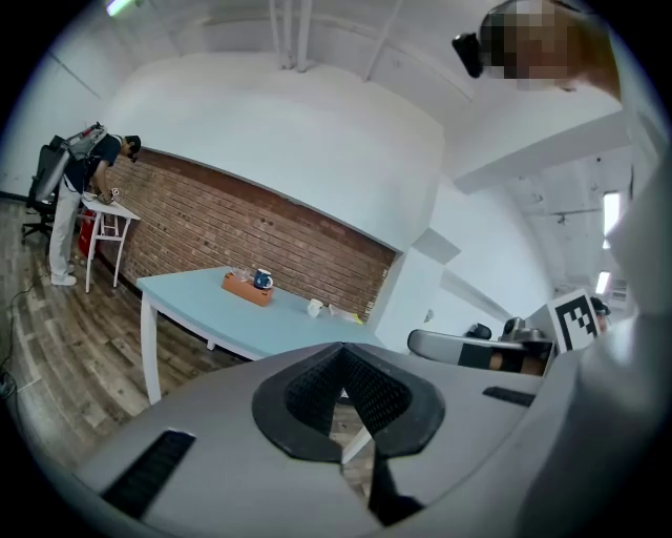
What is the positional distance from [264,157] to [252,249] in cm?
71.1

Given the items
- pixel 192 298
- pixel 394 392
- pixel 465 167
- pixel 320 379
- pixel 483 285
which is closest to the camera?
pixel 394 392

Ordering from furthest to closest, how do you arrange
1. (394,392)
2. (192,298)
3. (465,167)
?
(465,167) > (192,298) > (394,392)

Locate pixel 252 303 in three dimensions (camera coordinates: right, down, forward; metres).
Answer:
(-0.428, 0.173, 0.714)

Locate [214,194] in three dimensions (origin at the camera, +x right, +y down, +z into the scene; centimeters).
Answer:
(-102.5, -60.1, 103.8)

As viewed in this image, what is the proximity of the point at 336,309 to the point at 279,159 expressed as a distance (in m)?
1.227

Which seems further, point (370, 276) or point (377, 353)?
point (370, 276)

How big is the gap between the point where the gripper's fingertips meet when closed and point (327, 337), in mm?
667

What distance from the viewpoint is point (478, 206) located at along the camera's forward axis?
1.164 meters

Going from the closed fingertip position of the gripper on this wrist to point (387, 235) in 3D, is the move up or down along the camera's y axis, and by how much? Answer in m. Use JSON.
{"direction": "up", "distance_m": 0.302}

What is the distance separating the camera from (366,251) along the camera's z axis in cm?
130.5

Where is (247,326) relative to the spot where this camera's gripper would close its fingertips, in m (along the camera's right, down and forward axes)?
(-0.341, 0.157, 0.398)

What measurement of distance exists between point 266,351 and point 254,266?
87.1 centimetres

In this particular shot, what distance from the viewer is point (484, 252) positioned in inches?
55.21

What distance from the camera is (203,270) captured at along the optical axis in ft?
2.473

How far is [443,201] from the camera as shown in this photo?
1050 mm

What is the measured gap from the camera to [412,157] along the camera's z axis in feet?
3.961

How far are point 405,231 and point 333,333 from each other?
0.950m

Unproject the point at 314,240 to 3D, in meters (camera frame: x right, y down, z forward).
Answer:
(-0.196, -0.219, 1.219)

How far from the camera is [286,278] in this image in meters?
1.191

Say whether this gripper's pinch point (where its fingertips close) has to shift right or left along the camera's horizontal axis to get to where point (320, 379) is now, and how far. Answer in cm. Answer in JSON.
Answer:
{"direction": "left", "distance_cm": 1.9}

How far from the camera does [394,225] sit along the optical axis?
119.1cm

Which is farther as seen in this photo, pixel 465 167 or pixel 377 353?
pixel 465 167

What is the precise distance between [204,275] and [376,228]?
116.0 centimetres

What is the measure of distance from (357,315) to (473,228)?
1318 millimetres

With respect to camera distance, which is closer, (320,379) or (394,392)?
(394,392)

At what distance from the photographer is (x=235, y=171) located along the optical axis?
944 mm
